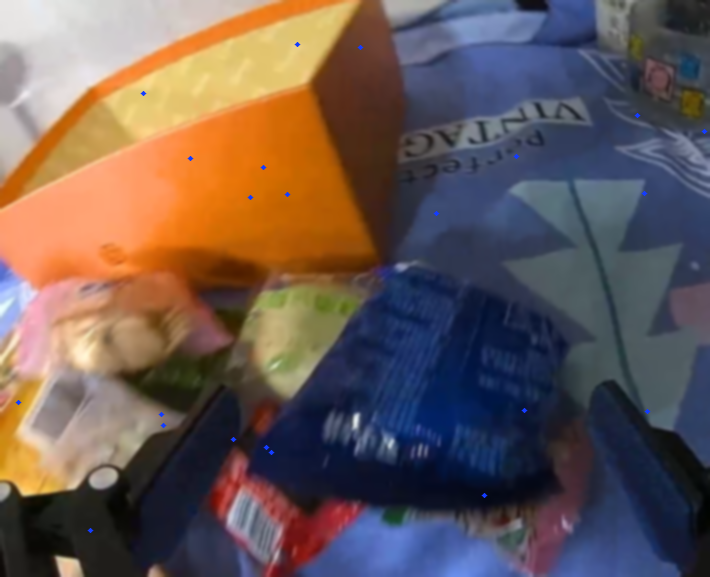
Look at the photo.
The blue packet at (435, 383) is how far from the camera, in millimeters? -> The blue packet at (435, 383) sits about 126 mm away.
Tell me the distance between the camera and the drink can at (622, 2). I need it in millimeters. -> Roughly 238 mm from the viewpoint.
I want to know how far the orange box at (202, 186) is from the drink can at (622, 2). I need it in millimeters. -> Around 332 mm.
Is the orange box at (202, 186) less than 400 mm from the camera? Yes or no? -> Yes.
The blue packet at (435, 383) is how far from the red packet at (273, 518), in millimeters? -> It comes to 85 mm.
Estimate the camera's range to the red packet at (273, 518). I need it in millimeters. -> Somewhere near 149 mm.
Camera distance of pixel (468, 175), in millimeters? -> It's 263 mm away.
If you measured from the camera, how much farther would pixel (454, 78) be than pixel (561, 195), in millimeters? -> About 125 mm further away.
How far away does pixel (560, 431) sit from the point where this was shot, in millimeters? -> It's about 137 mm away.
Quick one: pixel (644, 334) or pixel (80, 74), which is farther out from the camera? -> Pixel (80, 74) is the more distant one.
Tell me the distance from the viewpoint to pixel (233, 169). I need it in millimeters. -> 186 mm, roughly.
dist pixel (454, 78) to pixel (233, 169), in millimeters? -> I'd say 247 mm.
